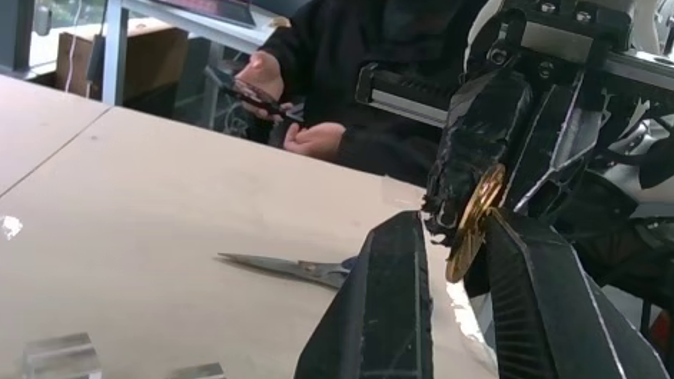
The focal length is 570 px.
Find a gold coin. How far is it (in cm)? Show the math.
Pixel: (468, 238)
Edge pixels: (453, 283), (496, 165)
Size in the image = √((496 - 453)² + (283 - 165)²) = 126 px
Real size ≈ 2.4 cm
Distance from the camera = focal length × real size / size in the image = 570 × 2.4 / 126 = 10.9 cm
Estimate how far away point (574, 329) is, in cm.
6.5
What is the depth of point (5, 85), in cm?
56.5
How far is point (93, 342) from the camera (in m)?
0.31
